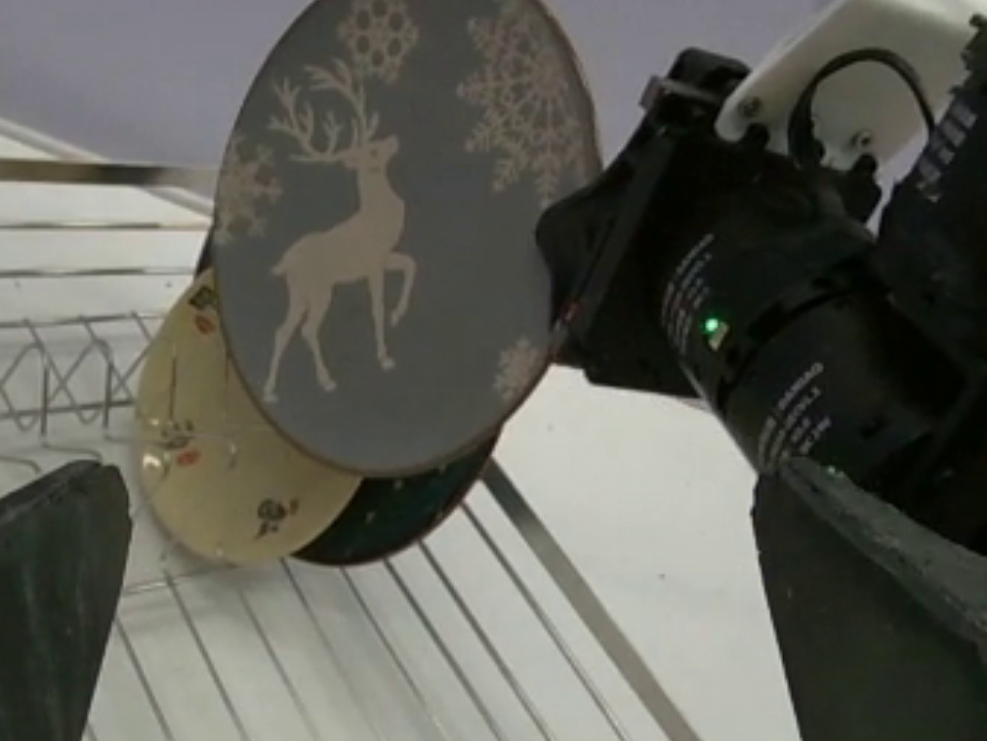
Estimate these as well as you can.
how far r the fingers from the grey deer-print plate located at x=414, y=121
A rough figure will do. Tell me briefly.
approx 33 centimeters
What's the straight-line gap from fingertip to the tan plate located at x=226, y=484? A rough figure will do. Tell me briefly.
Around 41 centimeters to the tan plate located at x=226, y=484.
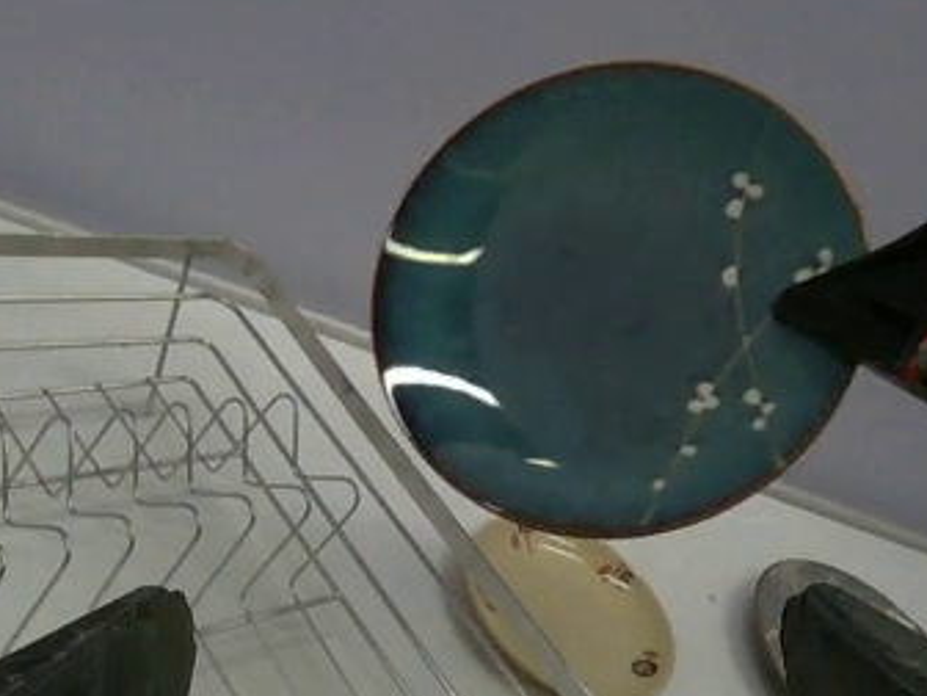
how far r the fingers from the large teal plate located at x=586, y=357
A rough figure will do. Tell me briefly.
approx 33 centimeters
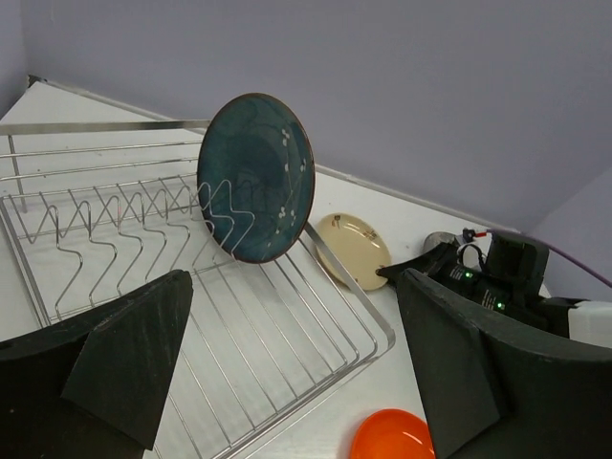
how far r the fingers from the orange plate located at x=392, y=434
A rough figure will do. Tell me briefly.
approx 40 centimeters
